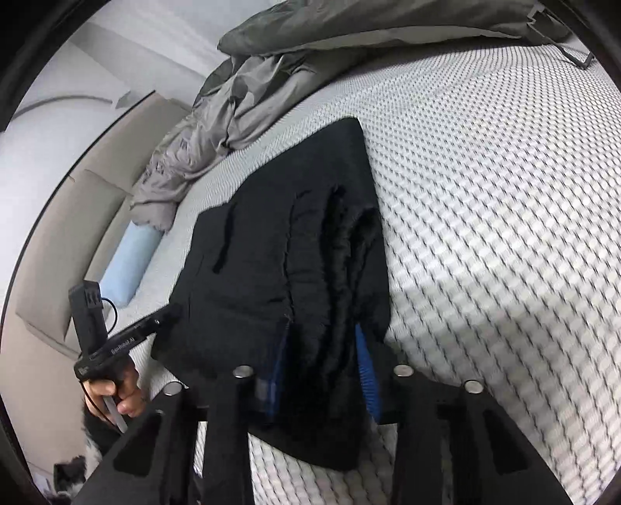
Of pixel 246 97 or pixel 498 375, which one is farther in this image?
pixel 246 97

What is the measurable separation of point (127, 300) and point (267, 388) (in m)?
0.91

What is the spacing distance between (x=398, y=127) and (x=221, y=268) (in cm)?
22.7

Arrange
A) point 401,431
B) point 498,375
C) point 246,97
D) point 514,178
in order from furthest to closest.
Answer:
point 246,97, point 514,178, point 498,375, point 401,431

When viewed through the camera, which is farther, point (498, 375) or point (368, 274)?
point (368, 274)

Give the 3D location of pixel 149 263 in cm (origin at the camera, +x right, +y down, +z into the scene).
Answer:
(-63.7, -0.7, 73.2)

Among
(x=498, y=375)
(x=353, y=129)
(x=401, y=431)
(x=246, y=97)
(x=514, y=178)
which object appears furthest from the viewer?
(x=246, y=97)

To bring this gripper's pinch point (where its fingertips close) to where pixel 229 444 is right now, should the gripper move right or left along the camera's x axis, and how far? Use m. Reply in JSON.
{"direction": "left", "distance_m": 0.024}

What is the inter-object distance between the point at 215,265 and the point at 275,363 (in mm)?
162

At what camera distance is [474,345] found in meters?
0.09

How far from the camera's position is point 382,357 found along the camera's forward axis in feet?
0.28

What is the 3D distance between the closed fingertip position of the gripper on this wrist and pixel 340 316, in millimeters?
14

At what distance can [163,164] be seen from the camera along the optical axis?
72.9 cm

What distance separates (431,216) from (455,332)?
0.07 m

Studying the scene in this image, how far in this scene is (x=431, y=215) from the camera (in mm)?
138

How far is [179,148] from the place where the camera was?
2.241 feet

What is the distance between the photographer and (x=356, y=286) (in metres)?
0.14

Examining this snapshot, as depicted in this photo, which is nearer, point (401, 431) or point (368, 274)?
point (401, 431)

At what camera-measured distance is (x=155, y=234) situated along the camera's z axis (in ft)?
2.49

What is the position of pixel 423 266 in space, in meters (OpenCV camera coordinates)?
(0.060, 0.001, 0.128)

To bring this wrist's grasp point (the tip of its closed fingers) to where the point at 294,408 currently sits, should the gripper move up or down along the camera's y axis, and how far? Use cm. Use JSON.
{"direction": "down", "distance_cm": 4.2}

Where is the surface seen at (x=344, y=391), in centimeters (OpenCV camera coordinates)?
(1.3, 6.6, 11.2)

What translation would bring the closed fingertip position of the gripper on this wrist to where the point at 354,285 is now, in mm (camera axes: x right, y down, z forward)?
(20, -24, 11)

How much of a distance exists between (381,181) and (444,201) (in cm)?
6.2

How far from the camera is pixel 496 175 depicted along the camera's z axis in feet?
0.38

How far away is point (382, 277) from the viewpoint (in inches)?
5.44

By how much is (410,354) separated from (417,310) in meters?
0.02
